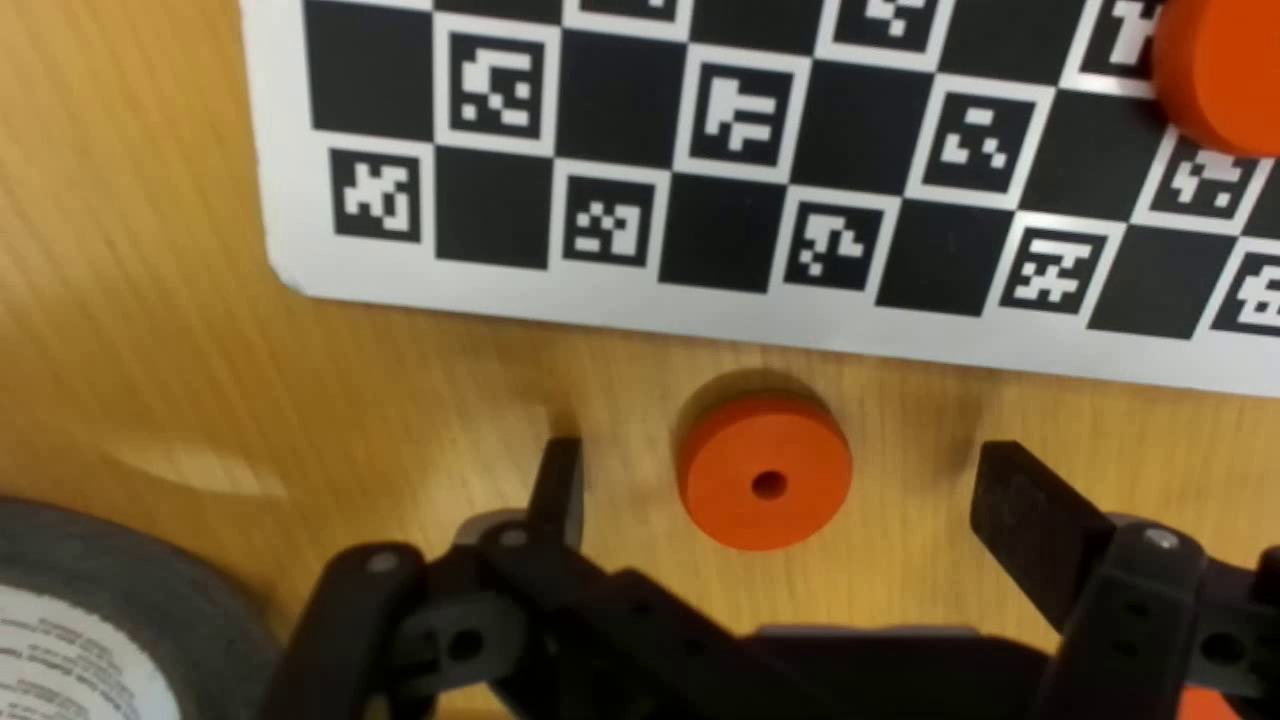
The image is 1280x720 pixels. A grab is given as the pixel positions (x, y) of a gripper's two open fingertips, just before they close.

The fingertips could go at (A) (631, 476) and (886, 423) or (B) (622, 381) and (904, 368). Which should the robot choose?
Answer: A

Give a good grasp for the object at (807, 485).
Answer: [[634, 506], [890, 415]]

